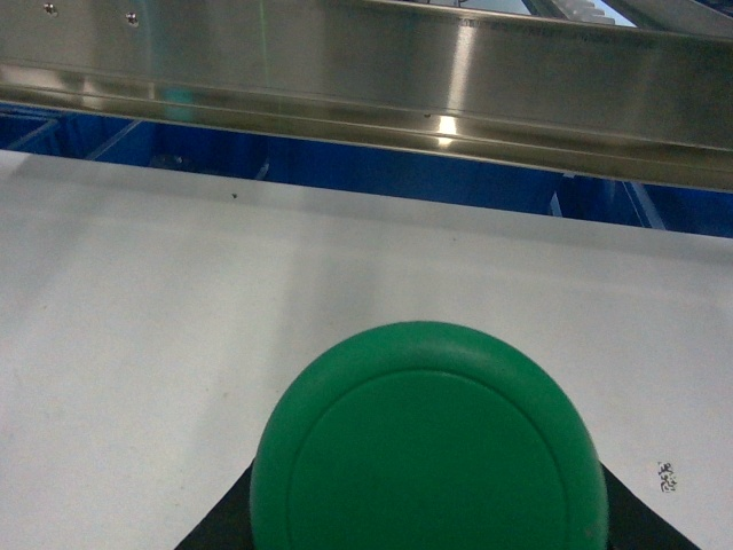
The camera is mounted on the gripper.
If you measured straight from pixel (x=536, y=330) to pixel (x=572, y=123) with a ruler, what would you get?
=> Around 6.1 inches.
Estimate the camera's range to pixel (x=554, y=322).
=> Around 14.3 inches.
Can you tell me which is farther away, pixel (x=119, y=489) or pixel (x=262, y=517)?
=> Pixel (x=119, y=489).
camera to pixel (x=401, y=130) distance pls
=> Around 13.4 inches.
quick q: pixel (x=178, y=233) farther from cam than pixel (x=572, y=123)?
=> Yes.
Depth of pixel (x=536, y=330) from the viewer?
=> Around 14.0 inches.
